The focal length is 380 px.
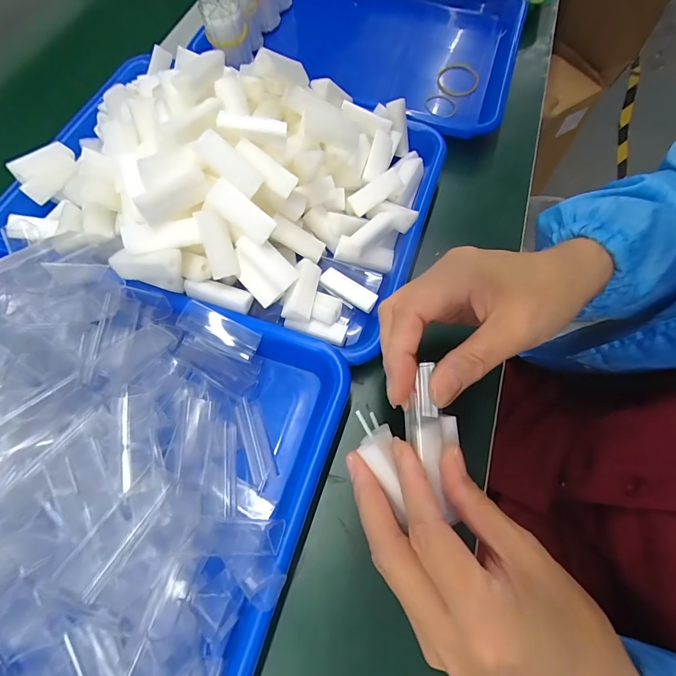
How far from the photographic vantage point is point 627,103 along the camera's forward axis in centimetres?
131.3

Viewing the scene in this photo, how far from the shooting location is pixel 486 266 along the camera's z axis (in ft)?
0.640

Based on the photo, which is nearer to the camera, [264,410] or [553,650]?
[553,650]

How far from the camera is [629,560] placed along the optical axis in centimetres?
20.8

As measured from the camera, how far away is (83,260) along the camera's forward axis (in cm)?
27.2

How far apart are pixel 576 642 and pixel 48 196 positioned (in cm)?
44.9

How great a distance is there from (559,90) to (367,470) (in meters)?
0.803

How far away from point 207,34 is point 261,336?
0.319m

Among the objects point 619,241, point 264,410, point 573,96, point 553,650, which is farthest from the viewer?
point 573,96

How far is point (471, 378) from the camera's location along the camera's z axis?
20.0 cm

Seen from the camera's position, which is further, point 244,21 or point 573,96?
point 573,96

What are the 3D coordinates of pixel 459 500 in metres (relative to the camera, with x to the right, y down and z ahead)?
(0.063, 0.083, 0.193)

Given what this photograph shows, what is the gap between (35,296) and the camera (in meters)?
0.255

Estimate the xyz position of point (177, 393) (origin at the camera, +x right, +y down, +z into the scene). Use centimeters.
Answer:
(-10.3, 3.5, 25.1)

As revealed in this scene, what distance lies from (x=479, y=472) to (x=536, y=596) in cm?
9.9

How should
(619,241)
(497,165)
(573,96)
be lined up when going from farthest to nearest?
(573,96) → (497,165) → (619,241)

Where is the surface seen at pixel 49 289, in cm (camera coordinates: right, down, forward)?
(-18.9, -3.3, 25.8)

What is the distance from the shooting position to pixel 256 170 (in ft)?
0.828

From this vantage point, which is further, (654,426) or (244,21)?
(244,21)

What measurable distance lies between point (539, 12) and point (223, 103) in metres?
0.442

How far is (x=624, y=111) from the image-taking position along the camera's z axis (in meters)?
1.269

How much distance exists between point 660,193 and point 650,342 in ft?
0.321

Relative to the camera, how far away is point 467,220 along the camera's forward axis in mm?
340
